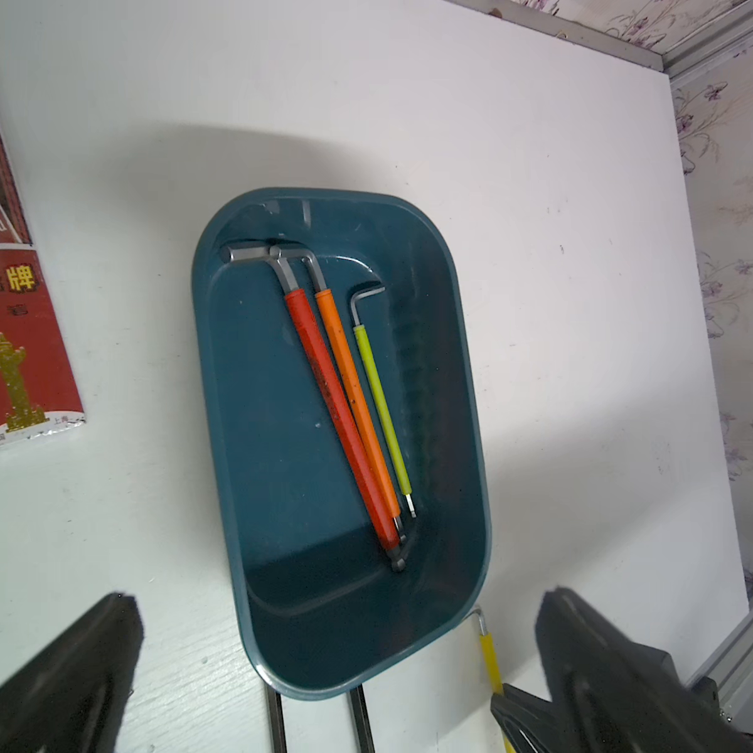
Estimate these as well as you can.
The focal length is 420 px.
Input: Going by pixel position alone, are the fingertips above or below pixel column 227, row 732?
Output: Above.
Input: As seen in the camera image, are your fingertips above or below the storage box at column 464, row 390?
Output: Below.
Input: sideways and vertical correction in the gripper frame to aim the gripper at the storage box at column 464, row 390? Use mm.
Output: Right 81 mm and down 48 mm.
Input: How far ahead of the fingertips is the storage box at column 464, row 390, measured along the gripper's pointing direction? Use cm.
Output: 18.0 cm.
